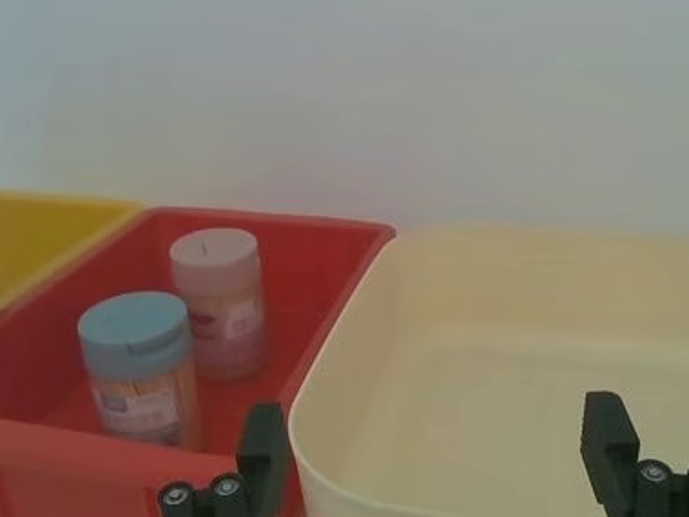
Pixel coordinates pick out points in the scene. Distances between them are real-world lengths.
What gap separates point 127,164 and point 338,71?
0.190 m

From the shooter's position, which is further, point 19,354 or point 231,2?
point 231,2

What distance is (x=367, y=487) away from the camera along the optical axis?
0.349m

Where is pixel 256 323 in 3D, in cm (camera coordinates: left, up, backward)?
(5.1, -3.8, -42.4)

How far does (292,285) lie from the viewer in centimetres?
49.0

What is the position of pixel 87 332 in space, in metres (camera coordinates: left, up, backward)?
(0.114, -0.033, -0.330)

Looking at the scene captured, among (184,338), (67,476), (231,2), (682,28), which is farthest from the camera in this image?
(231,2)

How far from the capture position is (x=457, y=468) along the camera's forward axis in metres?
0.357

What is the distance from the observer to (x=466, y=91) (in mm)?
489

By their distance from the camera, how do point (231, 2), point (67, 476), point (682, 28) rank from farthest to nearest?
point (231, 2)
point (682, 28)
point (67, 476)

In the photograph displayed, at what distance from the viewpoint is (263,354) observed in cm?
43.7

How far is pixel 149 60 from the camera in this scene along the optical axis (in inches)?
21.43

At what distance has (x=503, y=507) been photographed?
335 millimetres

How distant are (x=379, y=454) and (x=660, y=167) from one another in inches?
10.64

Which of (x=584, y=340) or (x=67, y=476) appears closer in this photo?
(x=67, y=476)

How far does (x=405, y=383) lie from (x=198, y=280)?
13.1 centimetres

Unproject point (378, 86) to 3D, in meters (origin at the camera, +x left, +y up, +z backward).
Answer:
(-0.025, 0.123, -0.507)

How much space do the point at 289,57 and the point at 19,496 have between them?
33.4 cm

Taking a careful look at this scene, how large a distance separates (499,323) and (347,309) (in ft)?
0.464

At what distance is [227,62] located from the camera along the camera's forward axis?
0.527 metres

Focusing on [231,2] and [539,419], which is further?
[231,2]

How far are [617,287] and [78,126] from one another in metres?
0.426

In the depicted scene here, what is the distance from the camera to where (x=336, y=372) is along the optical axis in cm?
33.3
